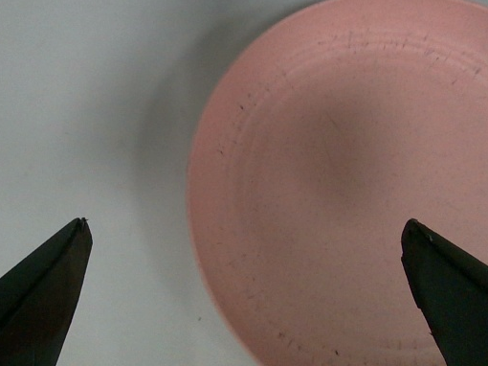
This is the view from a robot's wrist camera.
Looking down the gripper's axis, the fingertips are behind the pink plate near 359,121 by 5 inches.
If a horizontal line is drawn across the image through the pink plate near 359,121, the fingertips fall below it.
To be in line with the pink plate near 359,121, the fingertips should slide 3 inches right.
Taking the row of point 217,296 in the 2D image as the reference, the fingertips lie above it.
